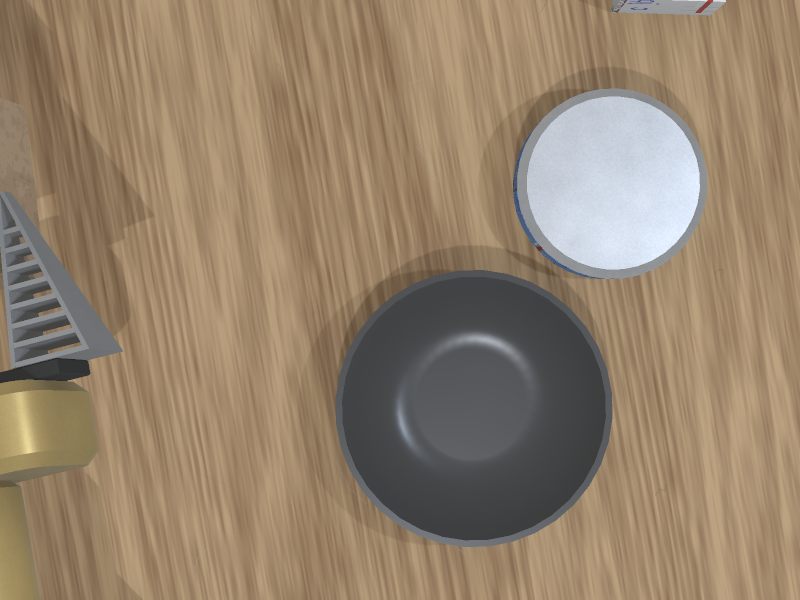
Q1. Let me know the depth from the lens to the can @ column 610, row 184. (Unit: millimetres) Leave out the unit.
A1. 733

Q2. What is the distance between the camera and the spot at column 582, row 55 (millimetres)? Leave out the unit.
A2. 767

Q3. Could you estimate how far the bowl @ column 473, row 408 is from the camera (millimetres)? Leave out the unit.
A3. 765

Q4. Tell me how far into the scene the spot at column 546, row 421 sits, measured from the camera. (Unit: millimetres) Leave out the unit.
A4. 763

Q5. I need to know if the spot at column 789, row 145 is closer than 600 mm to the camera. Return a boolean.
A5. False

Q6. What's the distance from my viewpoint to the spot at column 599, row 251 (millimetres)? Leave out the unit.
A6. 733

